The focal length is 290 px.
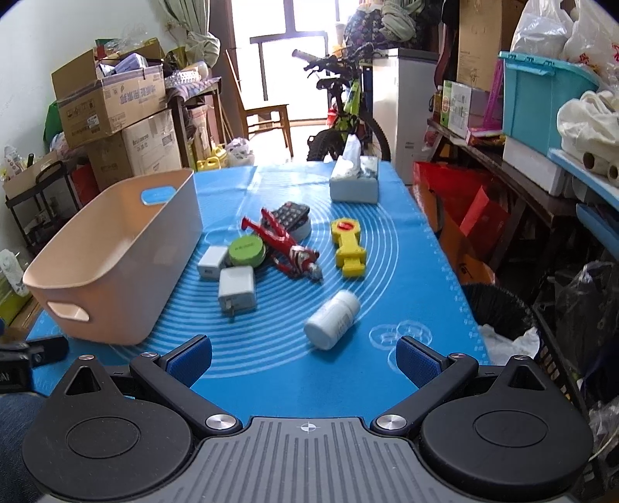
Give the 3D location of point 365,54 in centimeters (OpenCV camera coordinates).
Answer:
(29.4, -114.1, 118.6)

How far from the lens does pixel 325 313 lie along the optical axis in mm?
284

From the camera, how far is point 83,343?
301 millimetres

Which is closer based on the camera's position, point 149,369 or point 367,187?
point 149,369

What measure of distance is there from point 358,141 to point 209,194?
34.8 cm

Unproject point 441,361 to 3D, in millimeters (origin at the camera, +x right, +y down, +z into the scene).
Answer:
(47, 32, 92)

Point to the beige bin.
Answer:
(116, 255)

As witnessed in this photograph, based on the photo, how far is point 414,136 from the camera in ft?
4.542

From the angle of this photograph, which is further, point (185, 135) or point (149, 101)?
point (185, 135)

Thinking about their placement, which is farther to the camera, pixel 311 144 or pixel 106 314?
pixel 311 144

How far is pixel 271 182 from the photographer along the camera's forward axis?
63.3 centimetres

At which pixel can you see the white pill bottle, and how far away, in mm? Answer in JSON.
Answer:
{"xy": [332, 324], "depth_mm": 275}

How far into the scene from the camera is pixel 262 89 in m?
2.702

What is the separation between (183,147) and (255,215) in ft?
3.616

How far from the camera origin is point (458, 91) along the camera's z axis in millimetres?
834

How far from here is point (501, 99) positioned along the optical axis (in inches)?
26.07

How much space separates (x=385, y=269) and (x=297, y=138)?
2.503m

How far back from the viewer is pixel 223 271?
14.13 inches

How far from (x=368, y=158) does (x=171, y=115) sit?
1.116 metres
